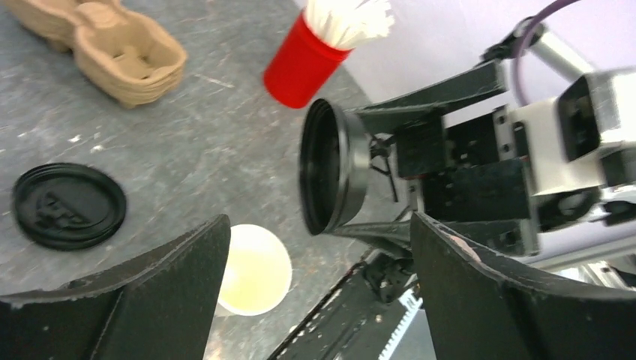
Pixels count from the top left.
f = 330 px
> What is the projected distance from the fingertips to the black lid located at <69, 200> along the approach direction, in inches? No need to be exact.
4 inches forward.
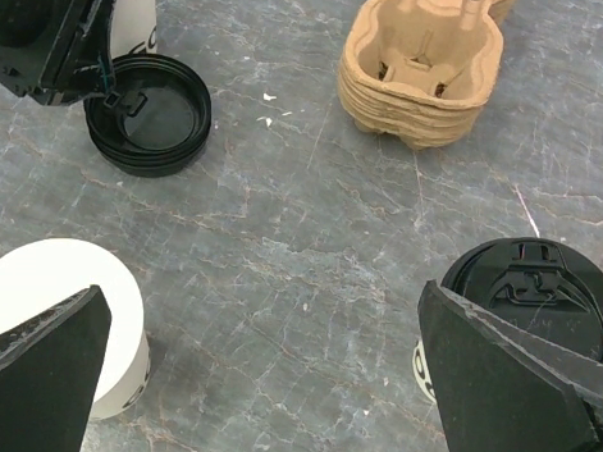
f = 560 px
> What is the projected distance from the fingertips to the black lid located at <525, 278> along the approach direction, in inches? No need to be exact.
3 inches forward.
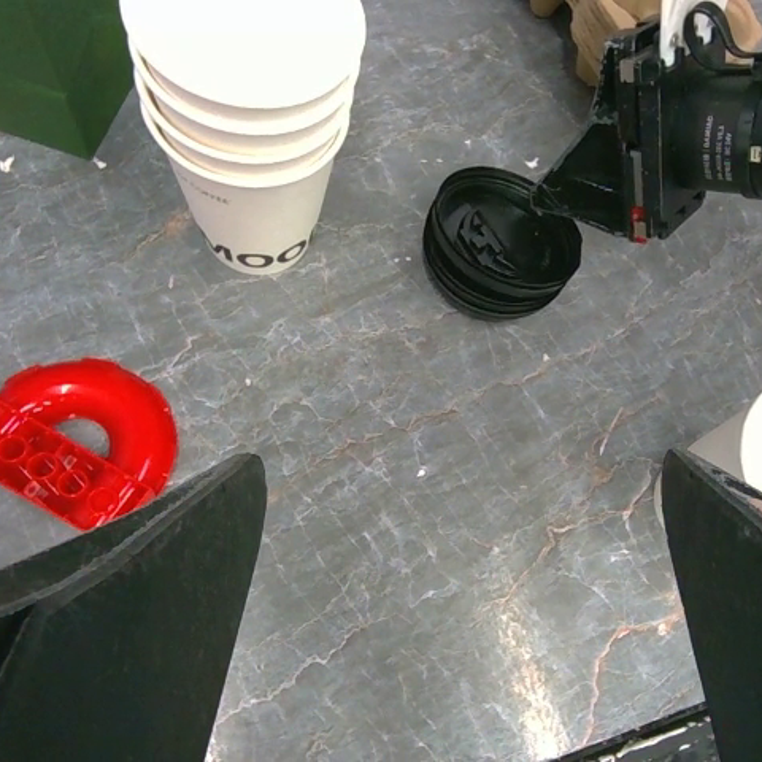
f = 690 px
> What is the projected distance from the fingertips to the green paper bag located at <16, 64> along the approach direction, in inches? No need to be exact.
10 inches forward.
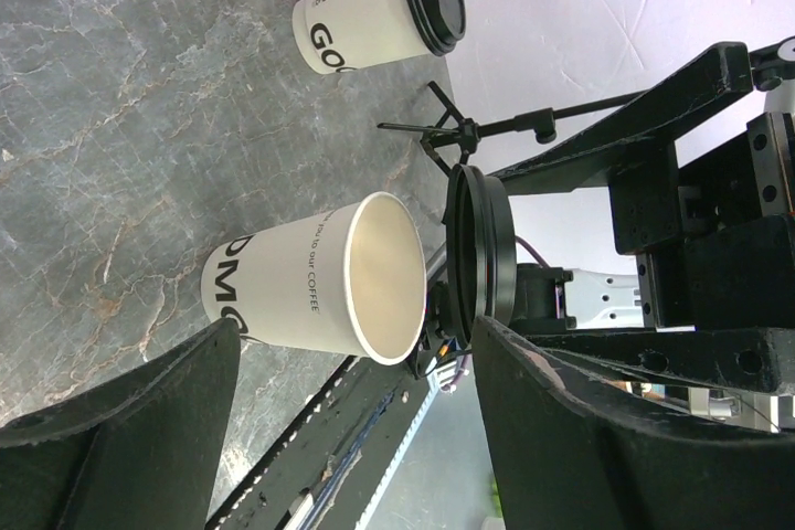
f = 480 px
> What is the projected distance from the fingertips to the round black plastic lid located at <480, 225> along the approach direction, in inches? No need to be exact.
2 inches forward.
